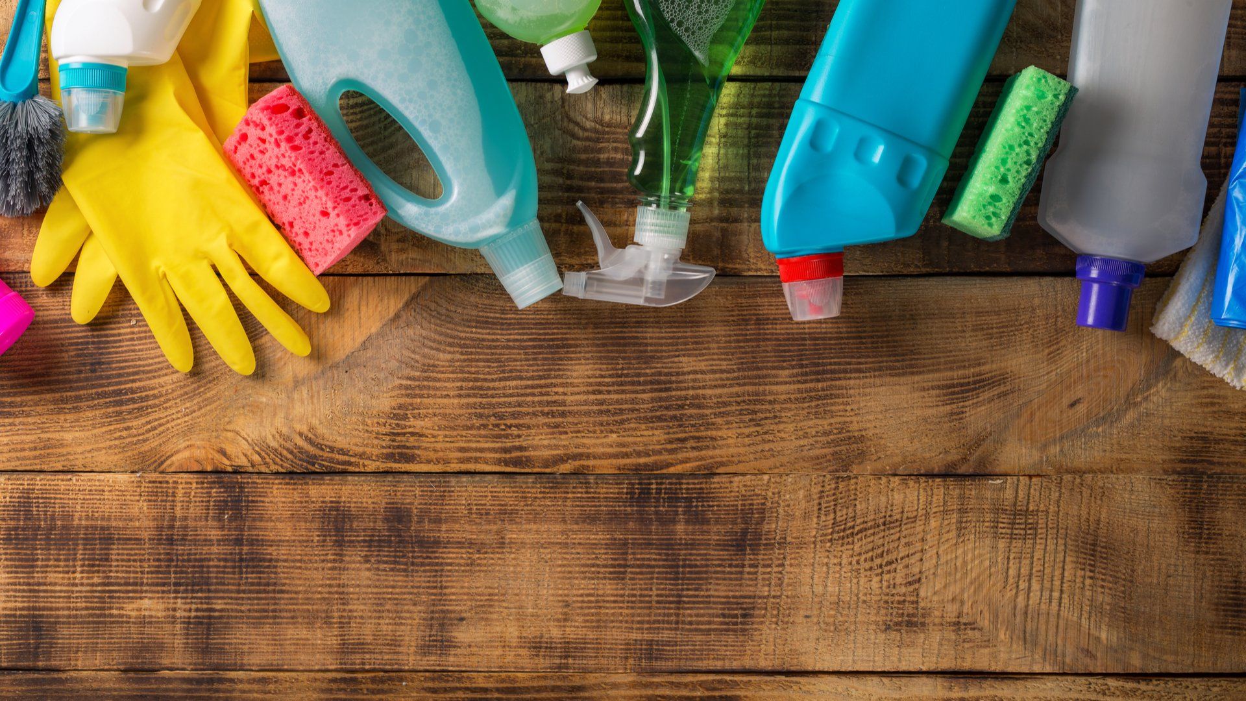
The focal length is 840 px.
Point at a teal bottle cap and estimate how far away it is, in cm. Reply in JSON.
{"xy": [524, 265], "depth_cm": 44.8}
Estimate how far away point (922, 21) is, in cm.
42.5
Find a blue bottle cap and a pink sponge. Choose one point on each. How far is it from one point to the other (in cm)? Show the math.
Blue bottle cap: pixel (1106, 291), depth ≈ 45.2 cm
Pink sponge: pixel (303, 177), depth ≈ 43.9 cm
Difference in the image plane ≈ 43.0 cm
Depth difference = 45.2 - 43.9 = 1.3 cm
Total distance = sqrt(difference in the image plane^2 + depth difference^2) = sqrt(43.0^2 + 1.3^2) = 43.0 cm
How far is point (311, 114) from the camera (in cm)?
44.3
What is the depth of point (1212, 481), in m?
0.48
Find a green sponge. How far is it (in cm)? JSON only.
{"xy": [1011, 154], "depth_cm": 42.7}
